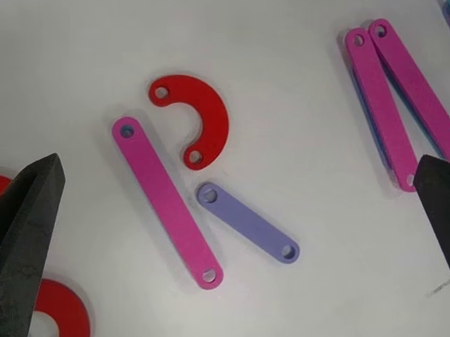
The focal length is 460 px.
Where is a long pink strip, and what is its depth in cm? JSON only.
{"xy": [357, 40], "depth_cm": 34.1}
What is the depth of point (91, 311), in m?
0.311
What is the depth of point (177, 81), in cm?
31.9
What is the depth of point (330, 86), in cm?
34.4
